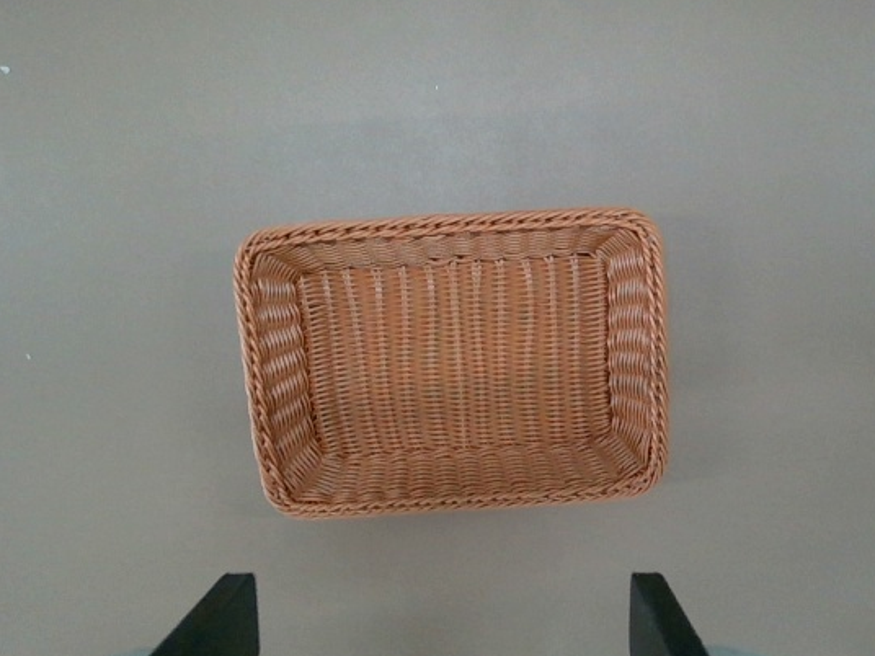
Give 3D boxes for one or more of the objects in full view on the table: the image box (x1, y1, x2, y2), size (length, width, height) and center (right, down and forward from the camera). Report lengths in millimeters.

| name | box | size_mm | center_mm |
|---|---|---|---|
| brown wicker basket | [235, 207, 668, 517] | [336, 238, 64] | [16, 28, 540] |

